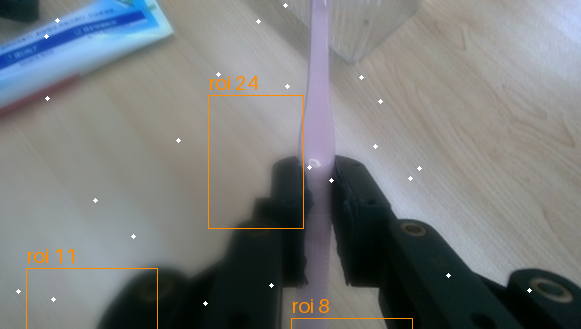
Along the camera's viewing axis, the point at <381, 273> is 7.6 cm out.
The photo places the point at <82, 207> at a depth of 21.3 cm.
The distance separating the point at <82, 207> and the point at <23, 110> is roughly 9.6 cm.
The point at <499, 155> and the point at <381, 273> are 18.1 cm apart.
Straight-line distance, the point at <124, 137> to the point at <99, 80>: 5.5 cm.
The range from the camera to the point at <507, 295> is 5.9 cm.
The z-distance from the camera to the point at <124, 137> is 22.2 cm.
